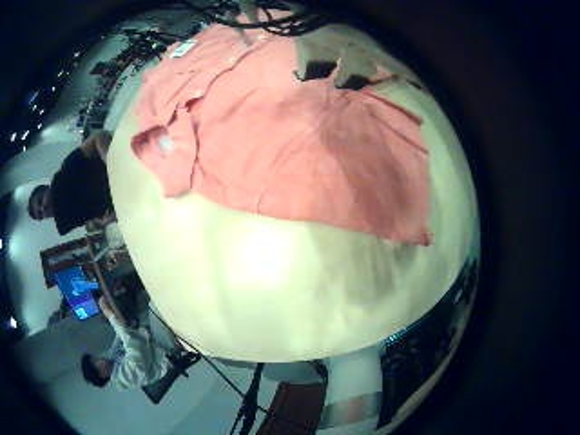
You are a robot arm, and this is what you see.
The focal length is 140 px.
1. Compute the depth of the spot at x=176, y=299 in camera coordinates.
Around 10.3 in.
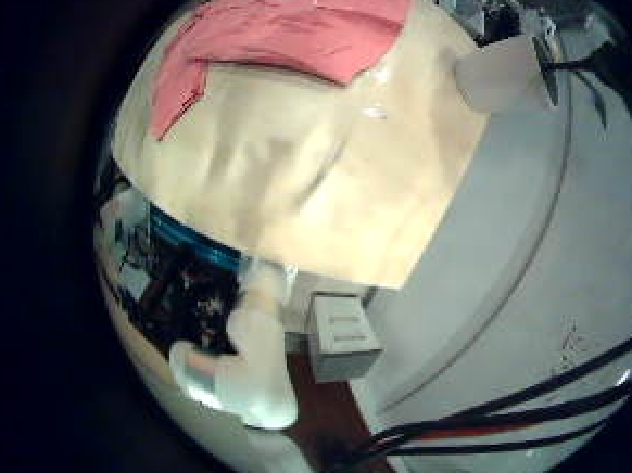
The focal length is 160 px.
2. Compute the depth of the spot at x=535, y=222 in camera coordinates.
Around 9.0 in.
